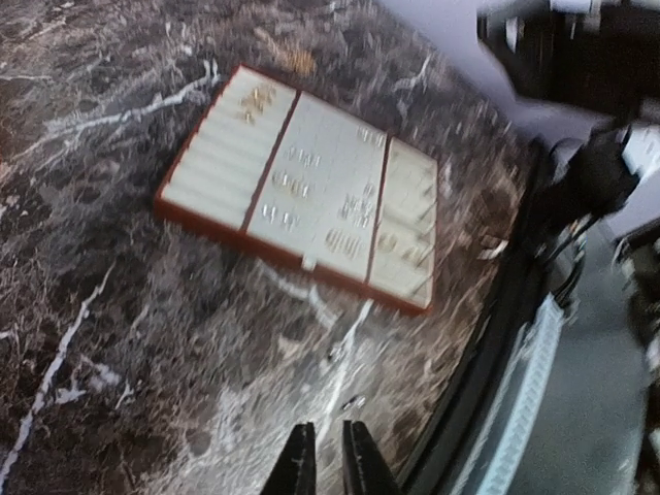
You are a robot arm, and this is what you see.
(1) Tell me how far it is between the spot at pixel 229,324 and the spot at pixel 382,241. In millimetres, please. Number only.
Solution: 126
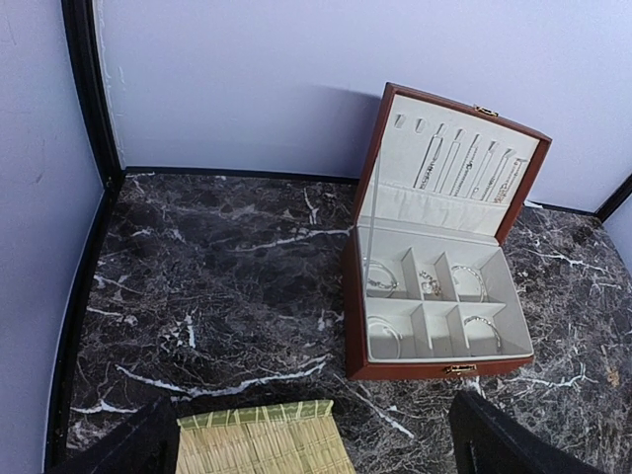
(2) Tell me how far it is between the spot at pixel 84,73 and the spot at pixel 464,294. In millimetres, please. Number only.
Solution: 599
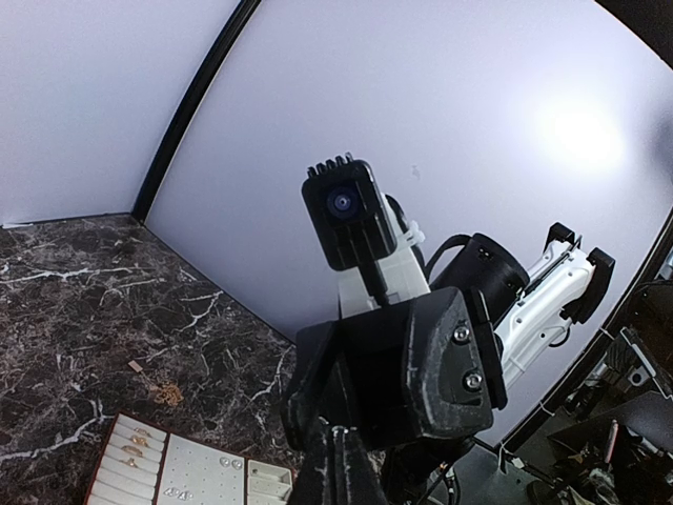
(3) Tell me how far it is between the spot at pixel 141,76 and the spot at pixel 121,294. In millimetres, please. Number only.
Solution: 408
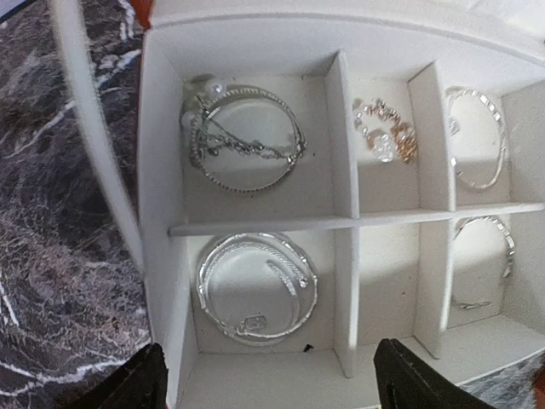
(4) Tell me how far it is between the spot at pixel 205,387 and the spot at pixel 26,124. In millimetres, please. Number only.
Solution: 210
